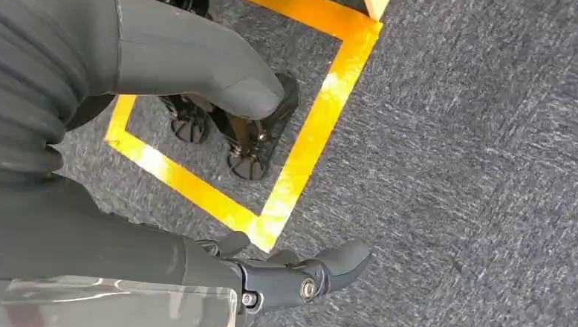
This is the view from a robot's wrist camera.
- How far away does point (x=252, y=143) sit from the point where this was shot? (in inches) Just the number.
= 27.2
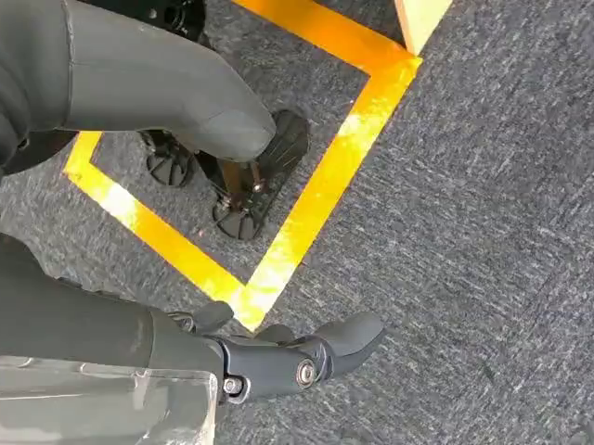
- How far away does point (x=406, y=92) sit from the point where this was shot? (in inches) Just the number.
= 25.6
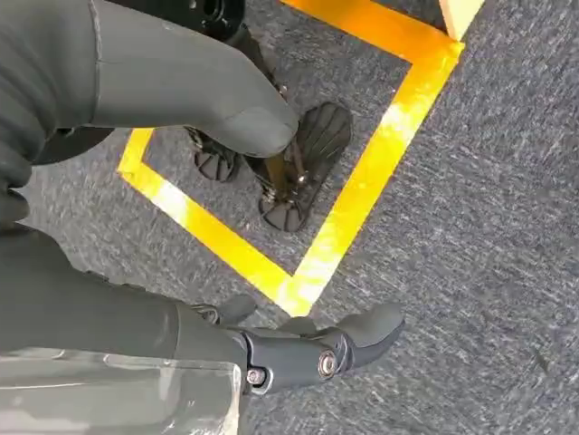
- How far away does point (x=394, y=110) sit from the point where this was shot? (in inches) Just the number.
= 25.6
